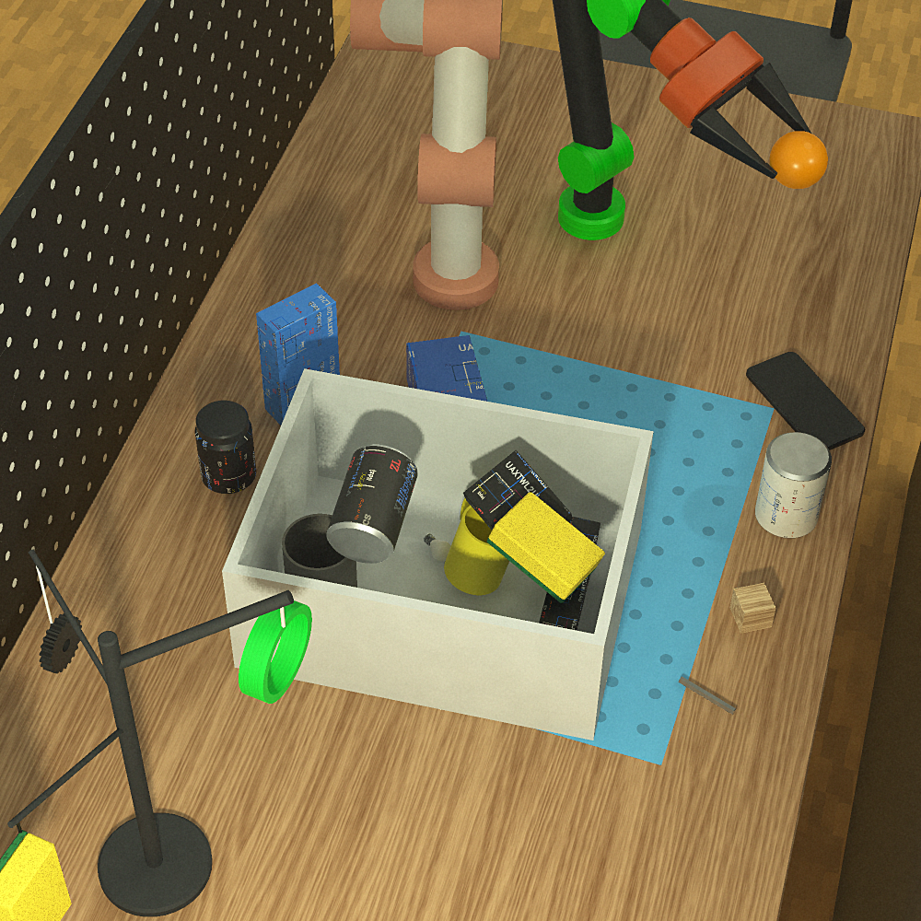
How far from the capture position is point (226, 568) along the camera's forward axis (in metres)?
1.98

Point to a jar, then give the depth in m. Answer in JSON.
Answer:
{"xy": [225, 447], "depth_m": 2.206}

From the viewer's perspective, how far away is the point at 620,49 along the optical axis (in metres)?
3.36

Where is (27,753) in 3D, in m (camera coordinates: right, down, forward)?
(-0.458, 0.310, 2.028)

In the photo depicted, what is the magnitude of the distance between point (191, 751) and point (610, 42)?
1.78 m

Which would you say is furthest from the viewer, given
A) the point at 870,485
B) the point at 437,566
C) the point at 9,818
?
the point at 870,485

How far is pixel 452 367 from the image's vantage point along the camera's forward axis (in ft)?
7.62

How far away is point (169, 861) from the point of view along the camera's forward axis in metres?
1.93

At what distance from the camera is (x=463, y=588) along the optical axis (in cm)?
215.4

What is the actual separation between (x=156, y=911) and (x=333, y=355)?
0.72 m

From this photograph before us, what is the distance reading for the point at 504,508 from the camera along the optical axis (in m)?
2.09

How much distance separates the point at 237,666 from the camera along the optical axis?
2.10m

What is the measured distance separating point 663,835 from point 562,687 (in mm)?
183

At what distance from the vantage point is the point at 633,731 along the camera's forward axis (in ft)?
6.74

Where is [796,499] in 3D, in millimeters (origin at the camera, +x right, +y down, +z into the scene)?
(381, 44, 2179)

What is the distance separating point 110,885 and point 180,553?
437 mm

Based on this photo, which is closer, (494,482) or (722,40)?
(494,482)

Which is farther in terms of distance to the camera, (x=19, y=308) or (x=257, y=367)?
(x=257, y=367)
